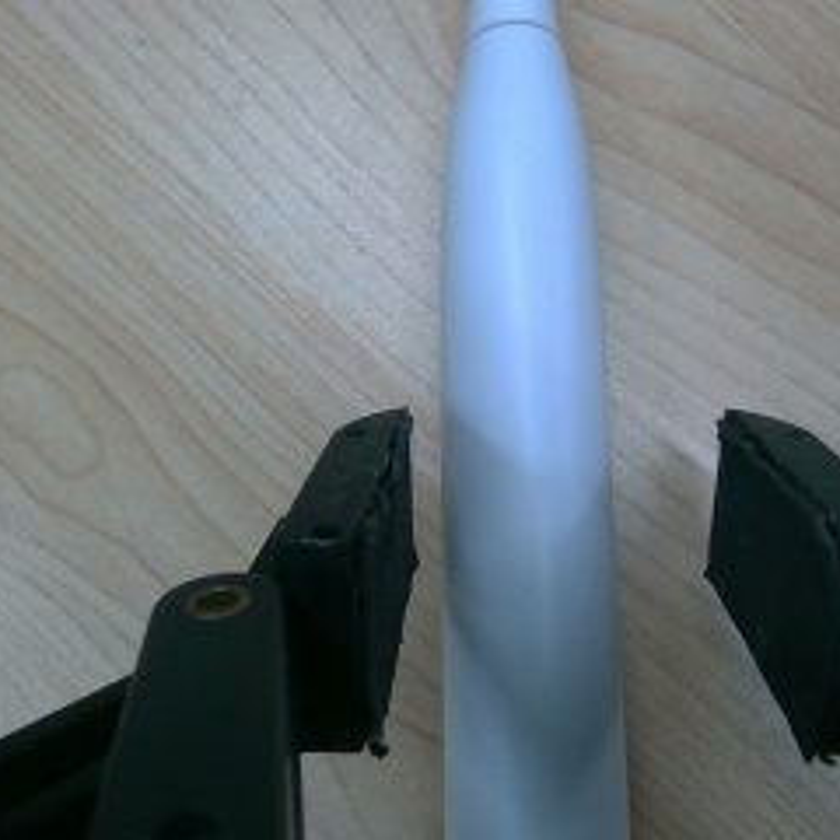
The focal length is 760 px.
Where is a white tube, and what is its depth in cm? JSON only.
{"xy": [533, 708], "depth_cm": 8.7}
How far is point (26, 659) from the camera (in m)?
0.123
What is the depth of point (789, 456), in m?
0.085
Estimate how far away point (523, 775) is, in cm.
8.7
